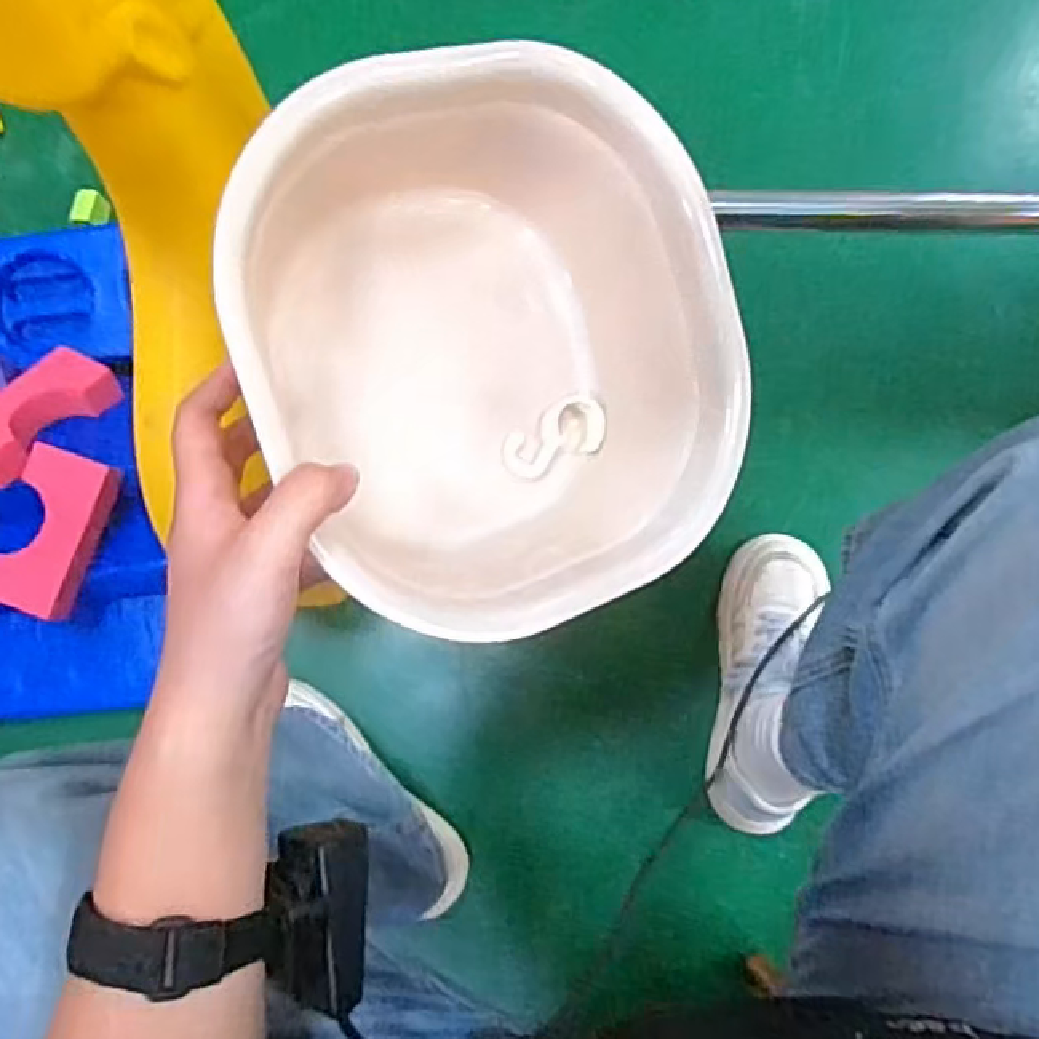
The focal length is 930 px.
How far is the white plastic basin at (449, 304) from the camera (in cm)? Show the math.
Edge pixels: (479, 45), (479, 641)
Real size ≈ 28.7 cm
Size in the image = 641 − 45 = 596 px
Distance = focal length × real size / size in the image = 930 × 28.7 / 596 = 44.8 cm
